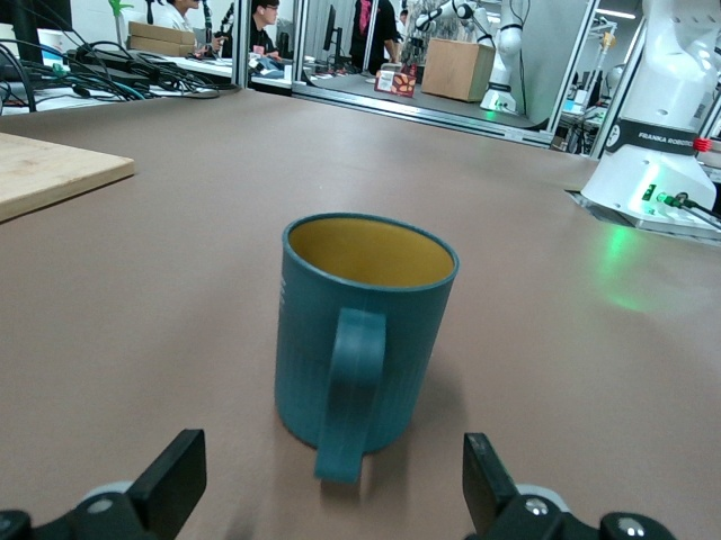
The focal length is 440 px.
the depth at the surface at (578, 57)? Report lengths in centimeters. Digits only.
185.5

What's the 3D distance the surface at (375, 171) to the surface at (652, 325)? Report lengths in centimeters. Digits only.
46.8

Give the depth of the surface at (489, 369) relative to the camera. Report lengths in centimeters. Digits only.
28.7

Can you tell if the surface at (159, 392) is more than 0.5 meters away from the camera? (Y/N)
N

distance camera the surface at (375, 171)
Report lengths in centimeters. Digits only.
72.4

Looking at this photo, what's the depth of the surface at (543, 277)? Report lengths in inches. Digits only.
17.5

